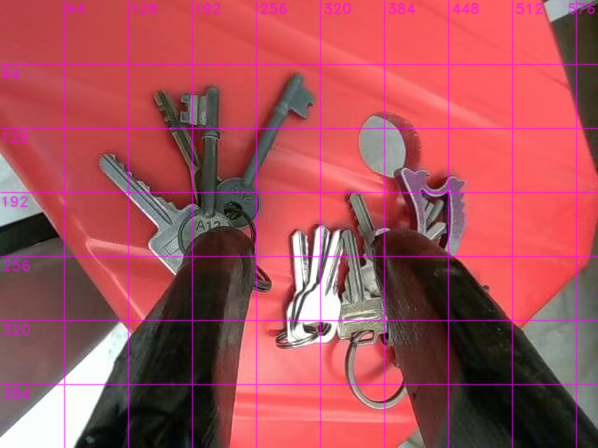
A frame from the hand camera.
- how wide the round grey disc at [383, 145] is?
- The real width of the round grey disc at [383, 145] is roughly 2.5 cm.
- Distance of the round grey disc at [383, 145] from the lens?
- The distance between the lens and the round grey disc at [383, 145] is 15.9 cm.
